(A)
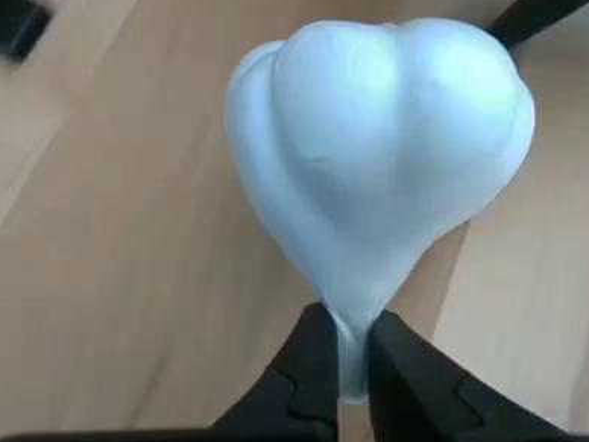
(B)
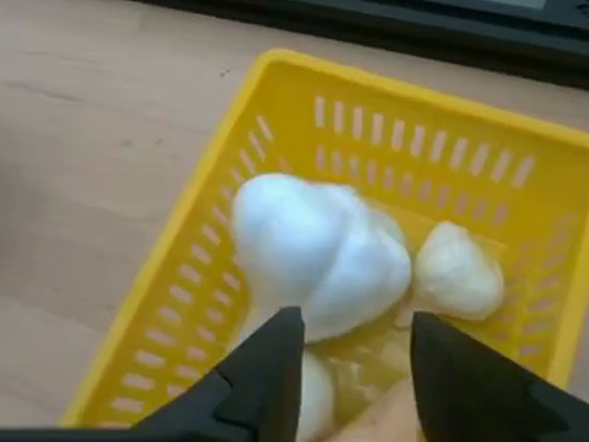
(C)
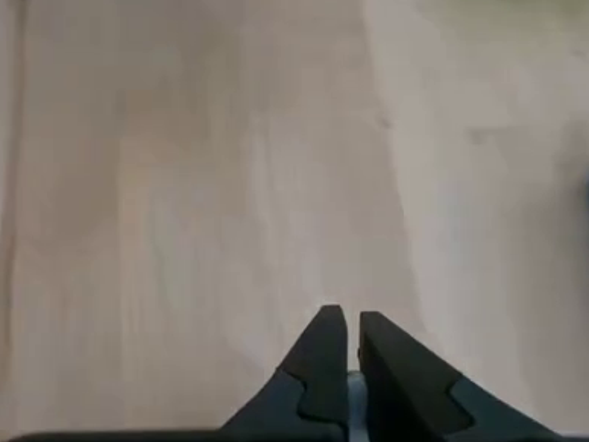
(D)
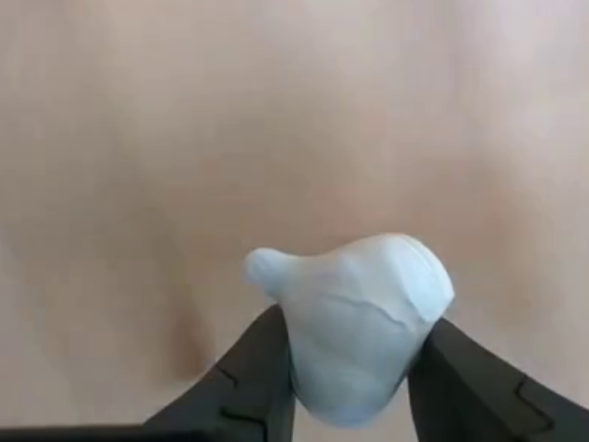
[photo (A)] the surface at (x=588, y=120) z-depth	16 centimeters
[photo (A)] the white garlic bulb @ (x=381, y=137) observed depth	9 centimeters
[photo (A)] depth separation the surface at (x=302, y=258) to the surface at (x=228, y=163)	6 centimeters
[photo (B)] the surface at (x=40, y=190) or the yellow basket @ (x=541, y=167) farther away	the surface at (x=40, y=190)
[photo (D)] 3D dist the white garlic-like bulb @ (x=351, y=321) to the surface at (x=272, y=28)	7 centimeters
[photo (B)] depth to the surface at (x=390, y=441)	13 centimeters
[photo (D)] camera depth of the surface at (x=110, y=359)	14 centimeters
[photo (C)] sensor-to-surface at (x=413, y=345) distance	9 centimeters
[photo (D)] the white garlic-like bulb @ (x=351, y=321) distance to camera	9 centimeters
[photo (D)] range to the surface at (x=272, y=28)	12 centimeters
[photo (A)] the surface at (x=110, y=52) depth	18 centimeters
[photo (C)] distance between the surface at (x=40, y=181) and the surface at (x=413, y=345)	22 centimeters
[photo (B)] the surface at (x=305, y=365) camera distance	15 centimeters
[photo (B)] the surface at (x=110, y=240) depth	21 centimeters
